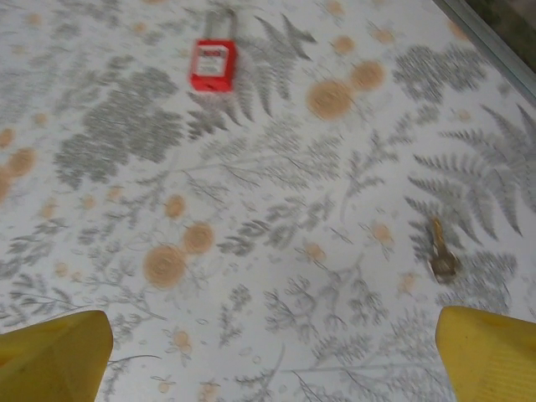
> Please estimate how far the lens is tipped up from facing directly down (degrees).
15
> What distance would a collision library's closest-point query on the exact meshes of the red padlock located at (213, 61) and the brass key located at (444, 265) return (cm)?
21
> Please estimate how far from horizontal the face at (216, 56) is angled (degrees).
1
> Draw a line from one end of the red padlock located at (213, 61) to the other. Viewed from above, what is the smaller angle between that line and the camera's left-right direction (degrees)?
87
